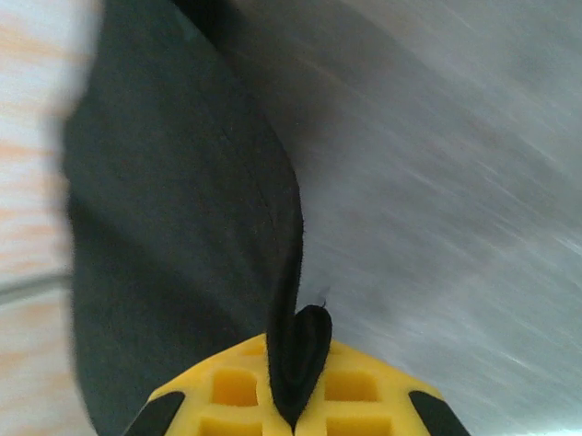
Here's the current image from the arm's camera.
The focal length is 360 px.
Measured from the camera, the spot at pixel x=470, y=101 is 20.6 cm away.
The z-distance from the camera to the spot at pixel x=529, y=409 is 21.5 cm.
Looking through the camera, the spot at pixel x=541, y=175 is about 19.0 cm away.
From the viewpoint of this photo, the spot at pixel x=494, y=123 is 20.0 cm away.
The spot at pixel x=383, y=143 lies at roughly 24.7 cm from the camera.
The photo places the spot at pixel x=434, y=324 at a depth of 24.6 cm.
